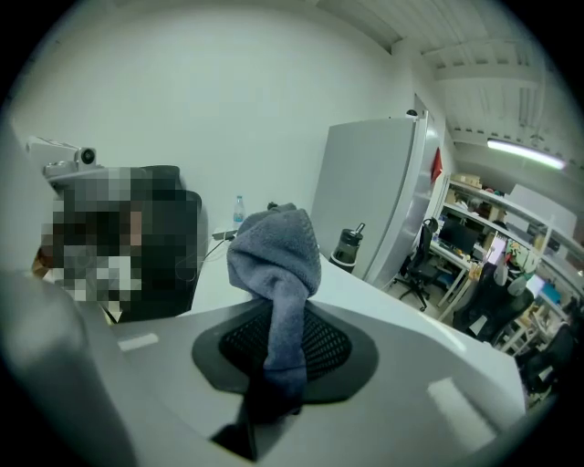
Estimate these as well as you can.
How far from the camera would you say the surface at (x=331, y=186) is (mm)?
742 mm

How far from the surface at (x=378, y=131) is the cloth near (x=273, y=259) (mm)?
708 mm

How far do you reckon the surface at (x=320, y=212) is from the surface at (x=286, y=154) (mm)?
426 mm

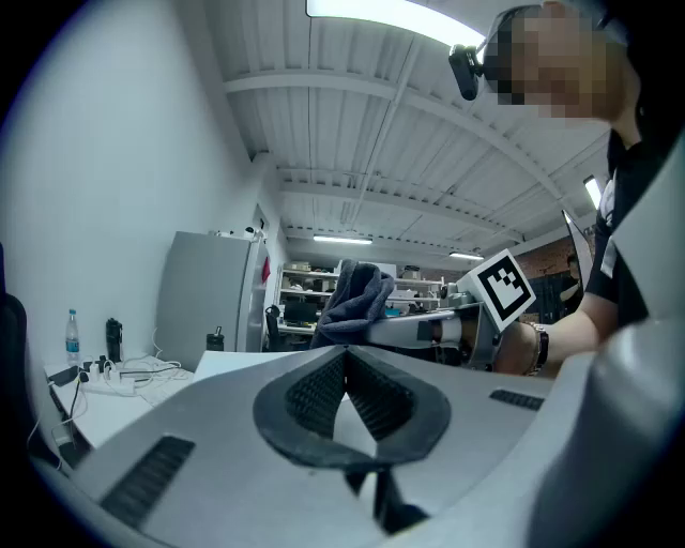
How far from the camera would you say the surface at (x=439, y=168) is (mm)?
1726 mm

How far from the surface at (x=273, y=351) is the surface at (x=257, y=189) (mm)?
2012 mm

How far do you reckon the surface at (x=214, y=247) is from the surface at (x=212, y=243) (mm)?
30 mm

